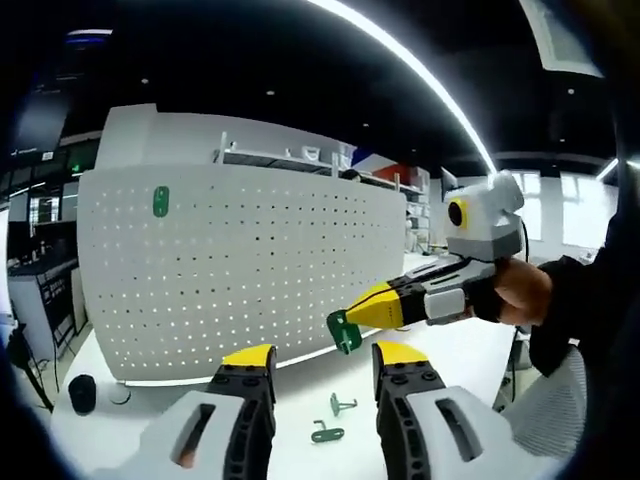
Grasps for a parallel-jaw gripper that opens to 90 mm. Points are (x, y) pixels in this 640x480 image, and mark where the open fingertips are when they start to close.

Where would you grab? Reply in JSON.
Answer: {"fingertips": [[324, 408], [344, 405]]}

